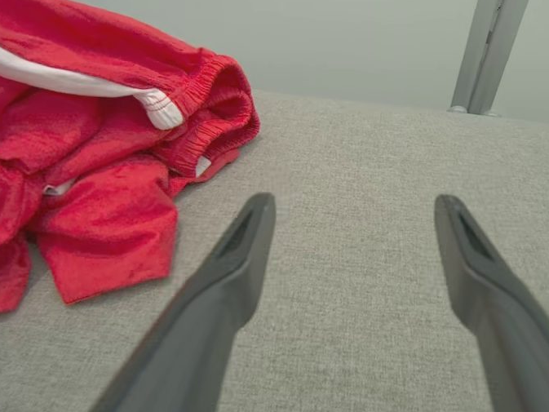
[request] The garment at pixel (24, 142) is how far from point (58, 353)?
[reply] 10.8 centimeters.
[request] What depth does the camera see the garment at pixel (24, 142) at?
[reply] 22.5 centimeters.
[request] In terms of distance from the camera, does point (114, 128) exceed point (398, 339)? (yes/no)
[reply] Yes.
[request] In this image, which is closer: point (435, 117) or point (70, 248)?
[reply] Point (70, 248).
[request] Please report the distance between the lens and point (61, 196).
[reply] 23.9 centimeters.
